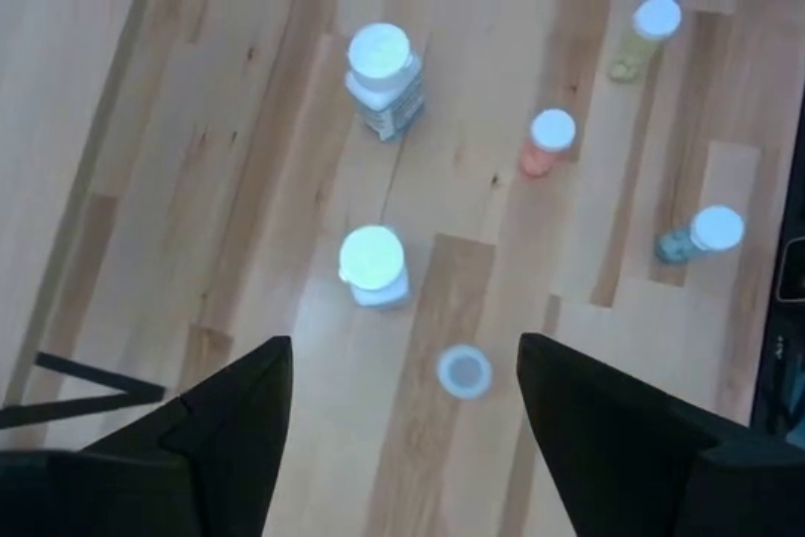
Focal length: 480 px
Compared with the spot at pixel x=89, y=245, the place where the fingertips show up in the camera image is lower.
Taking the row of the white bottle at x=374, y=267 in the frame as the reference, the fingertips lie below it.
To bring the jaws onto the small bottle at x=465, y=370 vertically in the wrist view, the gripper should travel 101 millimetres down.
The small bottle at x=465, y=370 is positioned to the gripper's right.
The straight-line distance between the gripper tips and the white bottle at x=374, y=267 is 177 millimetres.
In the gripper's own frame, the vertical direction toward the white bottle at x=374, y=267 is down.
